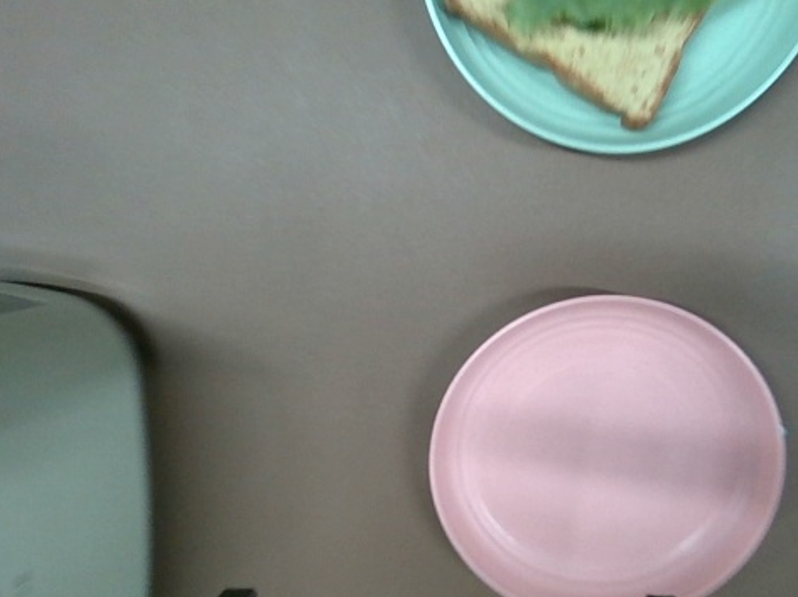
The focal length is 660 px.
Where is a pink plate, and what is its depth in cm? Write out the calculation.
Position in the image: (606, 457)
Edge pixels: (429, 460), (785, 460)
Size in pixels = 785 - 429 = 356 px
Real size ≈ 20.4 cm
Distance = focal length · real size / size in pixels = 660 · 20.4 / 356 = 37.8 cm
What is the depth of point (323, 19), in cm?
34.0
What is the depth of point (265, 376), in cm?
39.3
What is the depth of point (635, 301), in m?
0.357
